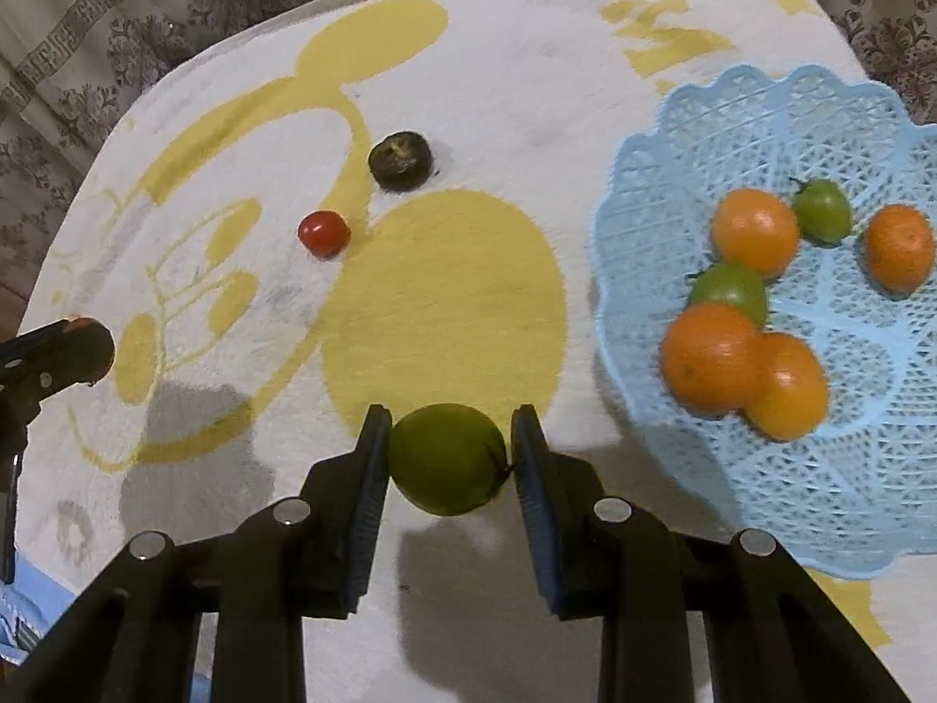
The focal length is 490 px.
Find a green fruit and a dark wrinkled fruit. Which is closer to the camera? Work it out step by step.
Green fruit: at (446, 453), depth ~ 10.7 cm
Dark wrinkled fruit: at (402, 161), depth ~ 27.0 cm
Compare the depths: 10.7 < 27.0
Closer: green fruit
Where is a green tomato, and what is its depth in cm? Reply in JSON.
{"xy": [823, 211], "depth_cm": 16.8}
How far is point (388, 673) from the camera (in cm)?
16.9
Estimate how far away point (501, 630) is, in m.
0.165
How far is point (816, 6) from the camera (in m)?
0.238
